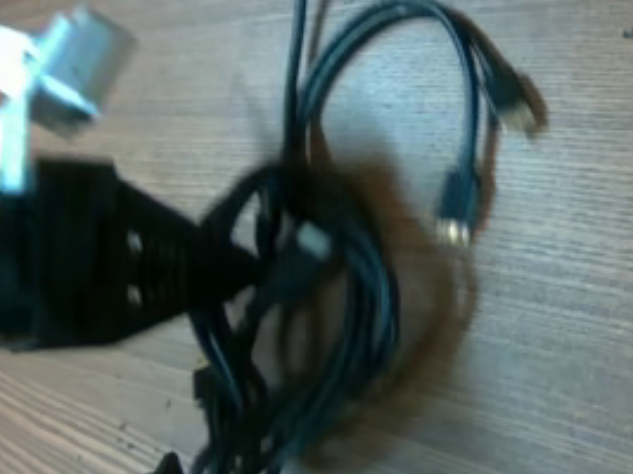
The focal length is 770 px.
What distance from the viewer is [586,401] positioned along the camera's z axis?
262mm

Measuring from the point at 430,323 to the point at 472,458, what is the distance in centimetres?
5.5

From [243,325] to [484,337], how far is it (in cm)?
10.7

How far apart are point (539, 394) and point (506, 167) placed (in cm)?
8.9

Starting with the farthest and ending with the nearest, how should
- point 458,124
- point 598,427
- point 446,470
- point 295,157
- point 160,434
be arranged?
point 160,434
point 295,157
point 458,124
point 446,470
point 598,427

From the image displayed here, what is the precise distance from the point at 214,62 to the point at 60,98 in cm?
14.0

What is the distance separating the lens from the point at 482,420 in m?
0.287

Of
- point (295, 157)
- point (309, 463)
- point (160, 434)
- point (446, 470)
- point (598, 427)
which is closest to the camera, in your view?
point (598, 427)

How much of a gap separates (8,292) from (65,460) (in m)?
0.212

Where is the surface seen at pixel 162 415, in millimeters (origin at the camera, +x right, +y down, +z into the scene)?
(-77, 92, 406)

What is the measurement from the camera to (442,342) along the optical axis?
11.98 inches

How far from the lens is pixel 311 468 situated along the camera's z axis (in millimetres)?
338

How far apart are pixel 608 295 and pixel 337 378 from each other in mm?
112

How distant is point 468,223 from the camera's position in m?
0.303

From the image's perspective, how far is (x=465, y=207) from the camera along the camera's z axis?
0.304m

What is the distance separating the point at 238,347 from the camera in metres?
0.335

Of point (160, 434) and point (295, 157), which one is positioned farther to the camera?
point (160, 434)

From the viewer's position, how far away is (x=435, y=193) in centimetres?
31.7

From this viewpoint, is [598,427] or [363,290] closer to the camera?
[598,427]

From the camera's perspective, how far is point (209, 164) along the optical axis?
413 millimetres

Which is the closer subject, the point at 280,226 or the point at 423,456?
the point at 423,456

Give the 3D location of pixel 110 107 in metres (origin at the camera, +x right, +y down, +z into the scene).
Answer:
(-0.121, -0.078, 0.479)

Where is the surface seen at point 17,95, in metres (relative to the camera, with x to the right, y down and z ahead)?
(-0.107, -0.051, 0.294)
